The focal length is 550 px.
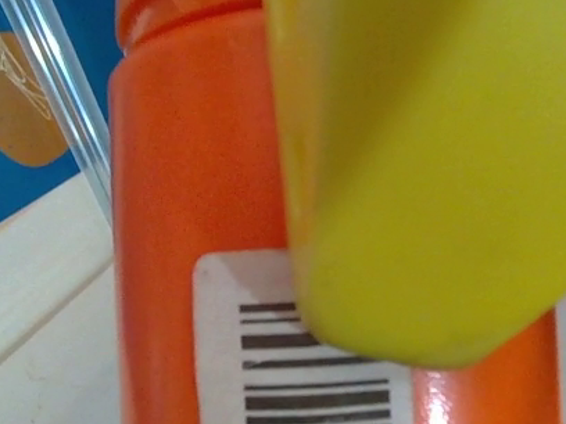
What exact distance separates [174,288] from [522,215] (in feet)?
0.117

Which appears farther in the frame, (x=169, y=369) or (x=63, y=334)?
(x=63, y=334)

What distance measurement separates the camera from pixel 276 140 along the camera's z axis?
0.179 ft

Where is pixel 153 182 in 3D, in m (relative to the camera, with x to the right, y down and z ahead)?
(-0.013, -0.003, 0.059)

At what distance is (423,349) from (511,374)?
19mm

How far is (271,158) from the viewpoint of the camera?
54mm

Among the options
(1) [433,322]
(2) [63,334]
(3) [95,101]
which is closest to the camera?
(1) [433,322]

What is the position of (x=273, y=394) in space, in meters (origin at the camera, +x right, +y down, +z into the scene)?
(-0.001, 0.017, 0.051)

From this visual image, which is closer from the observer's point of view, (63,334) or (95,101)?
(63,334)

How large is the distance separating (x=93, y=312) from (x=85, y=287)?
0.096 m

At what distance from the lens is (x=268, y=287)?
52 millimetres

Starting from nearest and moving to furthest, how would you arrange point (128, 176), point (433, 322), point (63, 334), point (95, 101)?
point (433, 322), point (128, 176), point (63, 334), point (95, 101)

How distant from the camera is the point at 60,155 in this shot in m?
0.767

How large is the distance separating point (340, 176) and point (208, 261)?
2.3cm

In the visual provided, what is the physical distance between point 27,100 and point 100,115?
3.52 inches

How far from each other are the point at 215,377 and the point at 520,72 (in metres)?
0.039

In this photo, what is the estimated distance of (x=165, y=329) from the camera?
0.186 feet

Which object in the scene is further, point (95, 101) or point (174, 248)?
point (95, 101)

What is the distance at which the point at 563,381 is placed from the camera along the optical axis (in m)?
0.378

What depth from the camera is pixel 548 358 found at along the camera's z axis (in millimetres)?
58

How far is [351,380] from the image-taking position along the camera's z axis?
0.165ft

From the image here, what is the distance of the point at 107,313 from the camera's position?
0.671m

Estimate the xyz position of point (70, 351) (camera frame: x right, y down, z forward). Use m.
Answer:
(-0.233, 0.154, 0.619)
